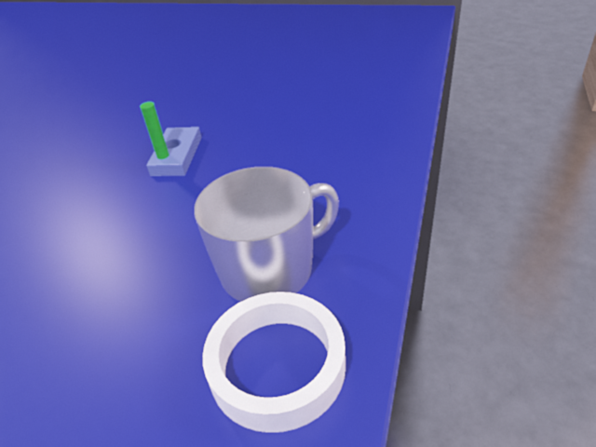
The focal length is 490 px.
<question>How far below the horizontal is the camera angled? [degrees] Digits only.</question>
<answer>41</answer>
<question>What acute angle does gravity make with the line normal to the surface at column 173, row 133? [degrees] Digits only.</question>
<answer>0</answer>
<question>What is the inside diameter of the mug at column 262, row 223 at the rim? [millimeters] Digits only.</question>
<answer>87</answer>
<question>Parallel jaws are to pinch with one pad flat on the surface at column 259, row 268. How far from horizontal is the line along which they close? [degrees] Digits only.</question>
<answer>4</answer>
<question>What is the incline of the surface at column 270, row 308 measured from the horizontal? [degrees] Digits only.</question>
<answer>89</answer>
